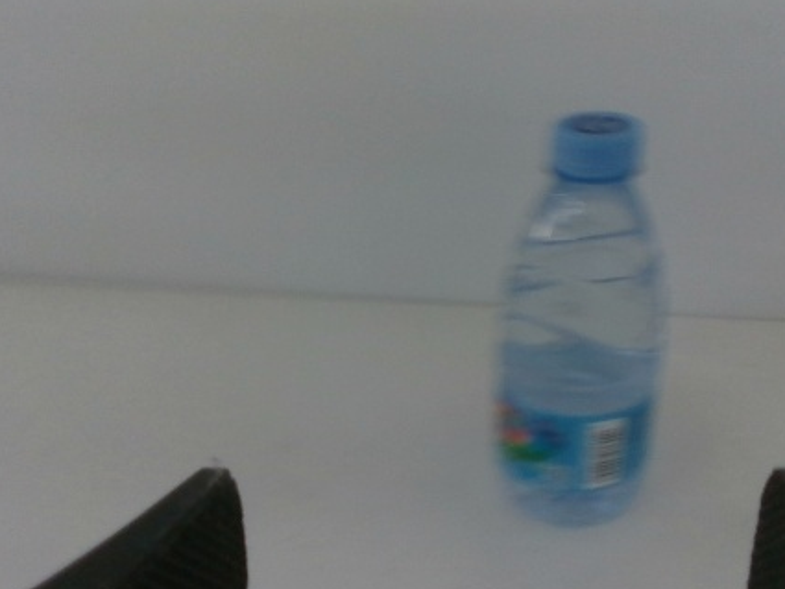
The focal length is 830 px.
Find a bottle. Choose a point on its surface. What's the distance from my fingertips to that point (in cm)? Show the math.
Where the fingertips would meet: at (493, 539), depth ~ 11.9 cm
Bottle: at (567, 445), depth ~ 33.5 cm
Forward = object depth - fingertip depth = 33.5 - 11.9 = 21.6 cm
Right of the fingertips ~ 4.3 cm
Down from the fingertips ~ 2.1 cm
Distance = sqrt(forward**2 + right**2 + down**2) = sqrt(21.6**2 + 4.3**2 + 2.1**2) = 22.1 cm
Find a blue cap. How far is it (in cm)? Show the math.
Position in the image: (599, 135)
Edges: (555, 147), (640, 147)
Size in pixels = 640 - 555 = 85 px
Actual size ~ 3.0 cm
Depth = focal length * actual size / size in pixels = 830 * 3.0 / 85 = 29.3 cm
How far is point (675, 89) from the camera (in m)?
0.433
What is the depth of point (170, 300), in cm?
55.5
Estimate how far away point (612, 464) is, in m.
0.341
